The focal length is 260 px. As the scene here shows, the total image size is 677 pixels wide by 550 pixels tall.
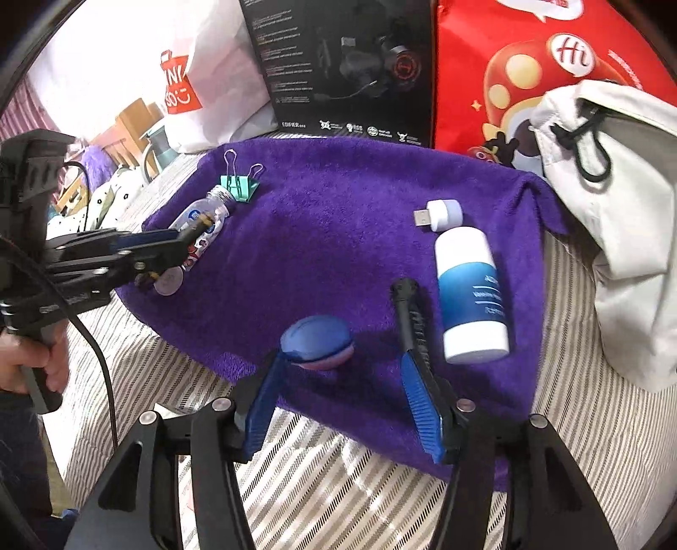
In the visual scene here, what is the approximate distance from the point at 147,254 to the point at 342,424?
146mm

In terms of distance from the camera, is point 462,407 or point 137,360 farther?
point 137,360

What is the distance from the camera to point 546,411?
11.2 cm

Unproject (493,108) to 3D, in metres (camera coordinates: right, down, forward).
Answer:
(0.115, -0.138, 0.140)

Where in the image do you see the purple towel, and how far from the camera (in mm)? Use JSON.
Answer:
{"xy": [339, 219], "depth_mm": 200}

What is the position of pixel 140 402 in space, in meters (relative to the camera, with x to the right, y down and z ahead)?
(-0.171, 0.096, 0.153)

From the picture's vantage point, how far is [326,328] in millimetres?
123

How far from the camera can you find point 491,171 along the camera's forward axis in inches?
6.50

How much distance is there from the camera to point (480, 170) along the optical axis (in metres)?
0.169

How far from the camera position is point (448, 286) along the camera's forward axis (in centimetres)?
13.1

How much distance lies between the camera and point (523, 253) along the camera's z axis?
13.7cm

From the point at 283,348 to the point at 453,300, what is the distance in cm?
8.9

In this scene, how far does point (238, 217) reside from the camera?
0.225 meters

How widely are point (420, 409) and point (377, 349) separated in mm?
65

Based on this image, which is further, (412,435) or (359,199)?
(359,199)

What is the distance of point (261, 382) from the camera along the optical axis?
83 millimetres

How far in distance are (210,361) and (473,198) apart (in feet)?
0.711

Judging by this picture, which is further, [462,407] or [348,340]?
[348,340]
